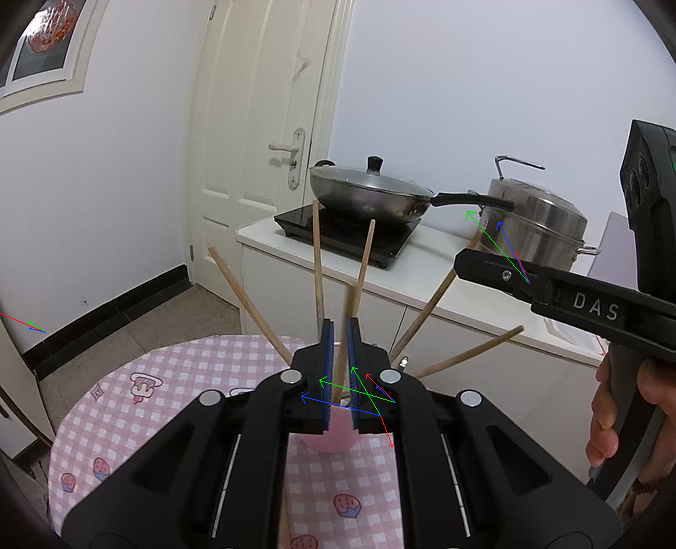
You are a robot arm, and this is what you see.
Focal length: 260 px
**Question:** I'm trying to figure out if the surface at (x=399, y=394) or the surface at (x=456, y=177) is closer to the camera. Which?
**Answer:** surface at (x=399, y=394)

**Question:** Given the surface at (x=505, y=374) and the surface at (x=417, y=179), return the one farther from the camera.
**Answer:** surface at (x=417, y=179)

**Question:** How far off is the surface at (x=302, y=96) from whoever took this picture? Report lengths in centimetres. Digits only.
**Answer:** 86.7

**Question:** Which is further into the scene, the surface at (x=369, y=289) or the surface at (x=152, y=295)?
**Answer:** surface at (x=152, y=295)

